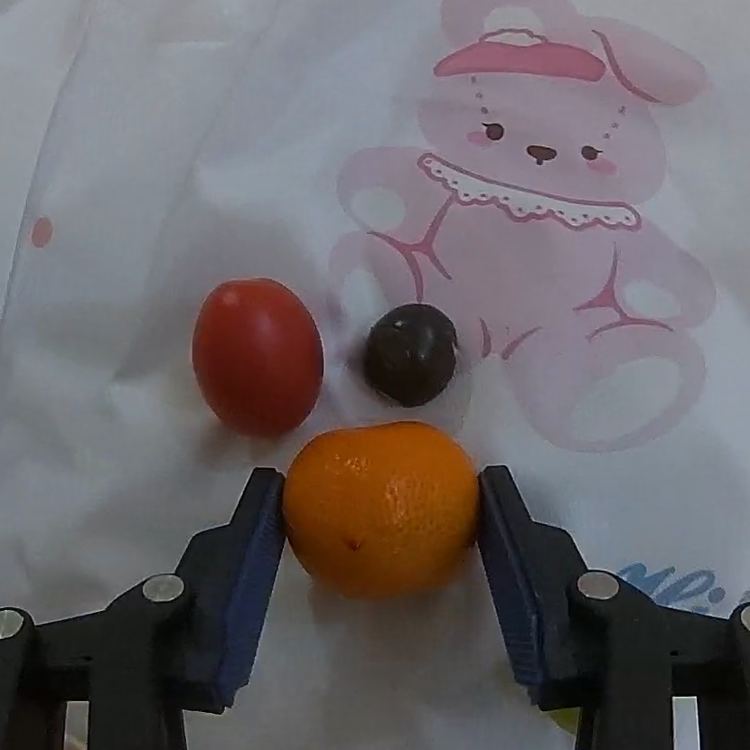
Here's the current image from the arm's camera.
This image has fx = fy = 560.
To grasp the red tomato, the gripper must open about 31 millimetres.
